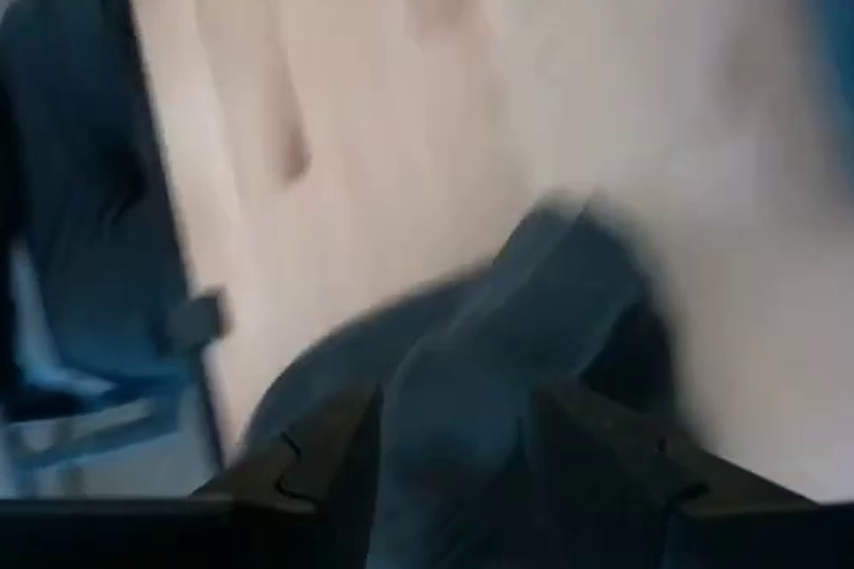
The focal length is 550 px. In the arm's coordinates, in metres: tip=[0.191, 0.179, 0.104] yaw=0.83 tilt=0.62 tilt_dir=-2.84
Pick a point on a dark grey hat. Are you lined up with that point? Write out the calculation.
Dark grey hat: pixel (483, 373)
Spot straight below the gripper: (553, 342)
Error right in the picture ≈ -0.018 m
Error up in the picture ≈ -0.010 m
Picture right, in the arm's axes = (cos(yaw), sin(yaw)) = (cos(0.83), sin(0.83)) = (0.675, 0.738)
Picture up, in the arm's axes = (-sin(yaw), cos(yaw)) = (-0.738, 0.675)
Move = error right * picture right + error up * picture up = -0.018 * (0.675, 0.738) + (-0.010) * (-0.738, 0.675) = (-0.005, -0.020) m
New position = tip + move = (0.191, 0.179) + (-0.005, -0.020) = (0.186, 0.159) m
Distance to move = sqrt((-0.005)^2 + (-0.020)^2) = 0.021 m
Lined up (within 0.02 m)? 0.021 >= 0.02, so no
